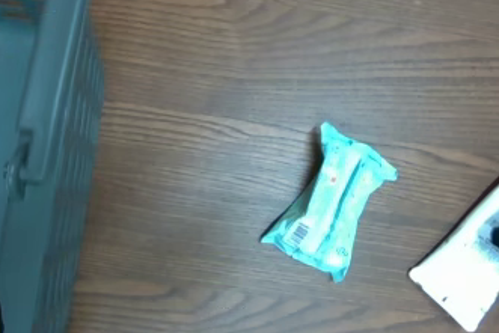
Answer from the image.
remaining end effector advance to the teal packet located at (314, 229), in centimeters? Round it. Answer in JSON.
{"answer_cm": 29}
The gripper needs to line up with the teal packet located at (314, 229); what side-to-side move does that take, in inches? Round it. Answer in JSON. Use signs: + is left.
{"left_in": -2}
